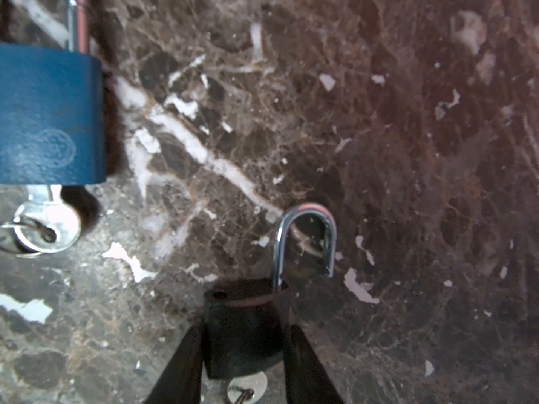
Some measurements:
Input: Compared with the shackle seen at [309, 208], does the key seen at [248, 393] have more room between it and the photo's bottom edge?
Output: no
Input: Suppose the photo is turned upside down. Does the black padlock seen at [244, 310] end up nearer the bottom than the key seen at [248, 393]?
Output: yes
